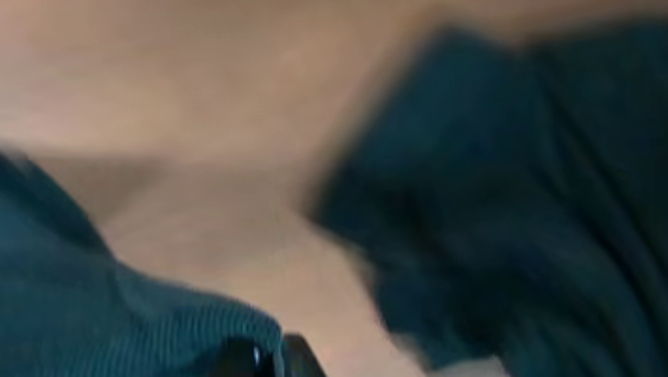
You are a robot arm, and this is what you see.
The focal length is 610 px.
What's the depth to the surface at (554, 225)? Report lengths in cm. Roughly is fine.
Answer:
45 centimeters
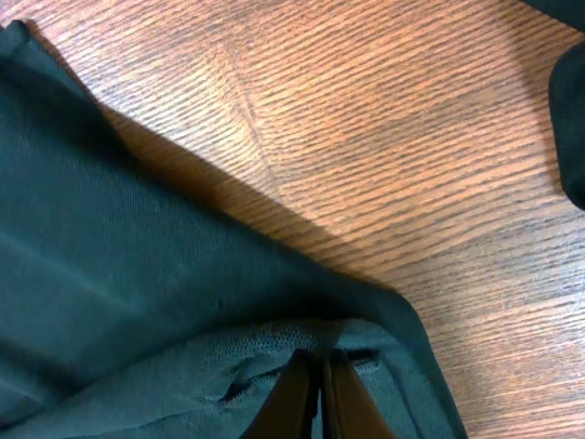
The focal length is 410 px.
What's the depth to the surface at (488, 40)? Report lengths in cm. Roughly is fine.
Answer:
13 centimeters
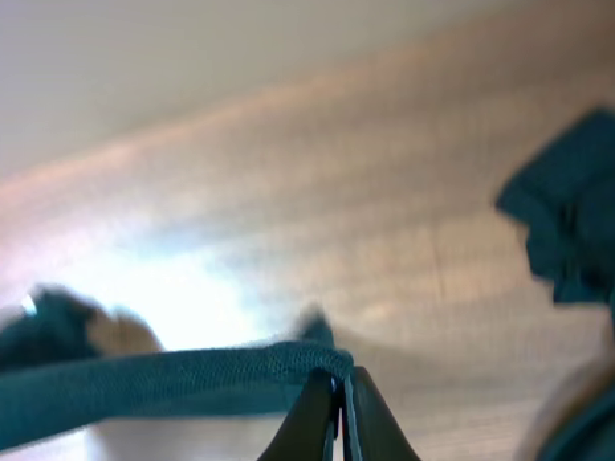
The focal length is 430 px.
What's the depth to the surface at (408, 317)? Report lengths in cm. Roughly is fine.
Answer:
50 centimeters
